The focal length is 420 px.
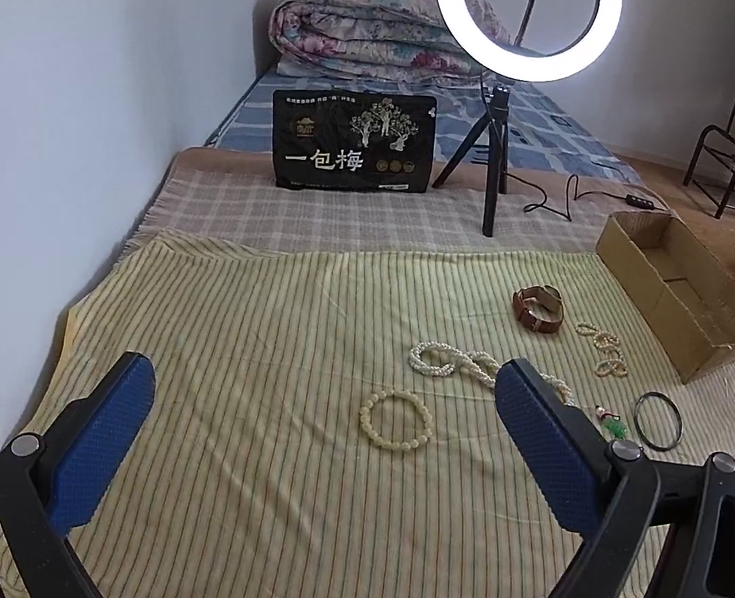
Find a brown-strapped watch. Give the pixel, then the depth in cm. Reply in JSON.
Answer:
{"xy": [539, 308], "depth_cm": 45.2}

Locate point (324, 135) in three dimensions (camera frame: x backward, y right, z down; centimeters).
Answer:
(-54.3, -5.8, -22.6)

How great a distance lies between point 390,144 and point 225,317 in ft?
1.119

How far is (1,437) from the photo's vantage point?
23.8 centimetres

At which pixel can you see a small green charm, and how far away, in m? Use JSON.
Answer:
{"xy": [612, 419], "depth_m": 0.343}

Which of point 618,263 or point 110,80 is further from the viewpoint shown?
point 618,263

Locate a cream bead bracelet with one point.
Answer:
[397,416]

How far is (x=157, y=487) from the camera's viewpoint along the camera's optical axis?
260mm

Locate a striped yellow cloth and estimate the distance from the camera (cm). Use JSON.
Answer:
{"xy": [250, 491], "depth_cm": 27.5}

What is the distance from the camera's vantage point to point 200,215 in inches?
20.16

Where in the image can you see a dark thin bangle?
(657, 419)

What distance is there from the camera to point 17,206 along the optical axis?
0.253 meters

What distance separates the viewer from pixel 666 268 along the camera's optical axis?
51.8cm

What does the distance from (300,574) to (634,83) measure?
223.0 centimetres

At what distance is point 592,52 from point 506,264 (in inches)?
12.17

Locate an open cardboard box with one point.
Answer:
(676, 301)

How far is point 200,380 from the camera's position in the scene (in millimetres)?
334

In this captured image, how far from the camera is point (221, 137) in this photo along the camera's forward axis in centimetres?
74.8

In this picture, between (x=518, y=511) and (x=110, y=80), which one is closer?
(x=518, y=511)

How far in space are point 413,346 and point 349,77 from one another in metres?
0.993

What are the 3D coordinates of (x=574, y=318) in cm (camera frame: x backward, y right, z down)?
(-44.1, 24.1, 2.9)

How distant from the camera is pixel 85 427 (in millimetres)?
70

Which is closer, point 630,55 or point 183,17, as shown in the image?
point 183,17
